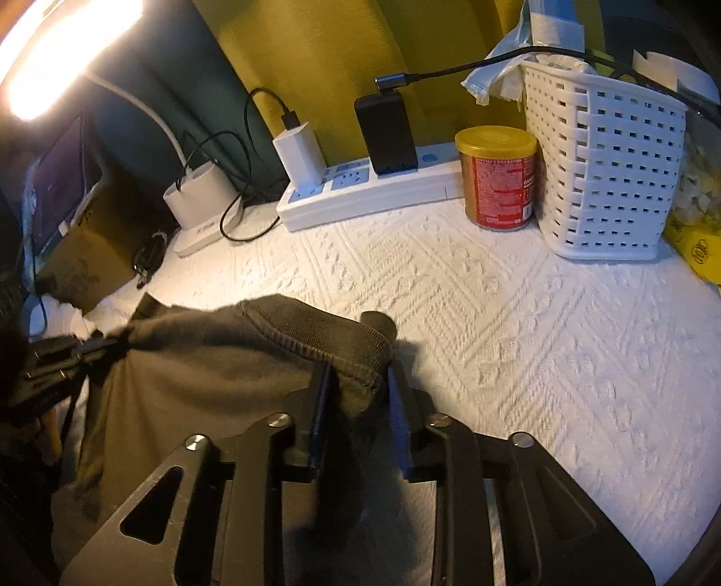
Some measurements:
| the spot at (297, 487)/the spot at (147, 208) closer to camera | spot at (297, 487) |
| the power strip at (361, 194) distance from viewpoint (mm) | 218 |
